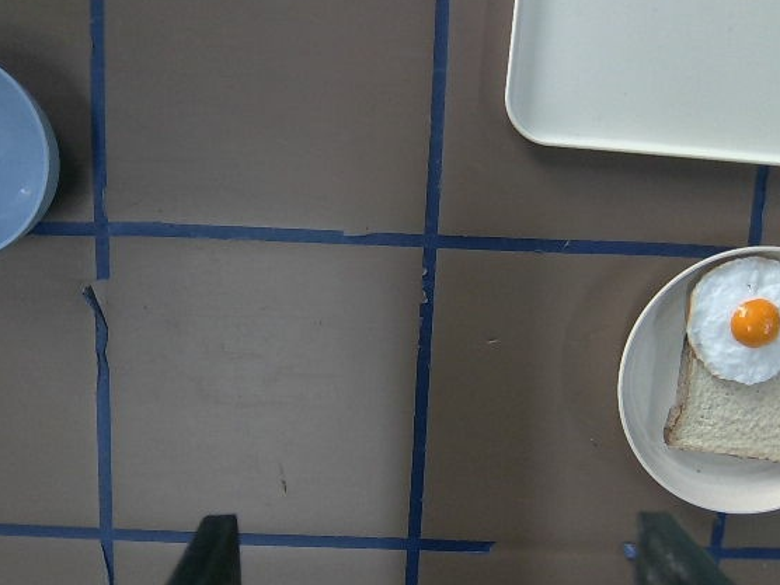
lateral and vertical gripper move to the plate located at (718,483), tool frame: 24.5 centimetres right, 12.3 centimetres down.
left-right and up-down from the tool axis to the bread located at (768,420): 27.4 centimetres right, 7.1 centimetres down.
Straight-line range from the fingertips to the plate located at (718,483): 42.9 centimetres.
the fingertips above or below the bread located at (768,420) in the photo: Below.
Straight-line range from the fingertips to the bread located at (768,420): 42.8 centimetres.
